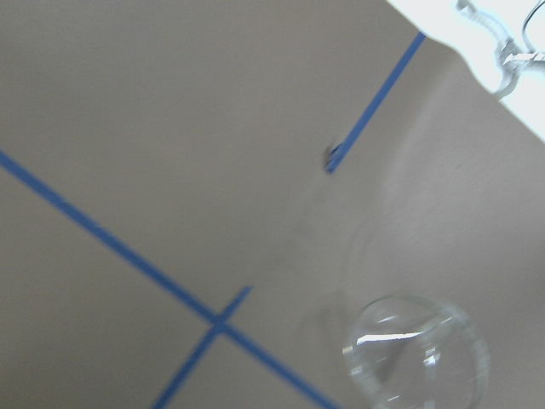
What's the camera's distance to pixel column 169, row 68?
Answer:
37.7 cm
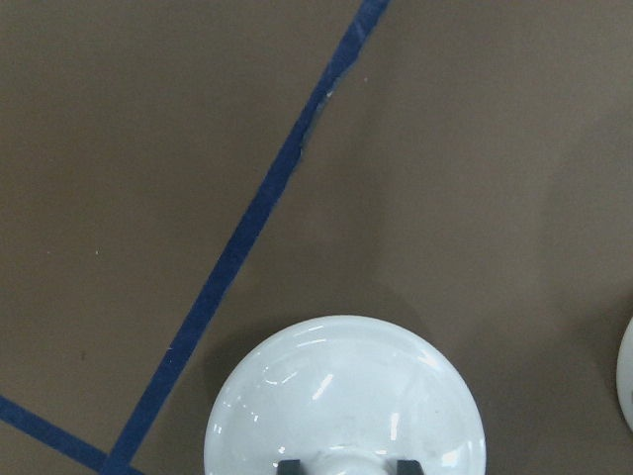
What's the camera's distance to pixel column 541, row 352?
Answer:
19.4 cm
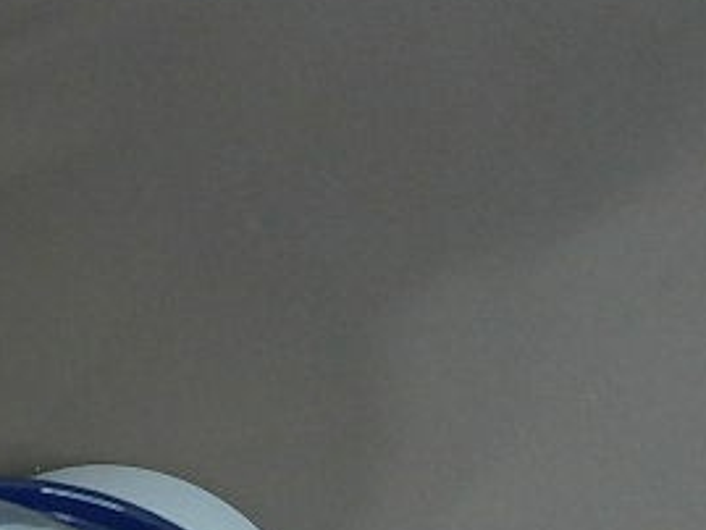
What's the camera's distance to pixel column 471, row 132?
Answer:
27.8 cm
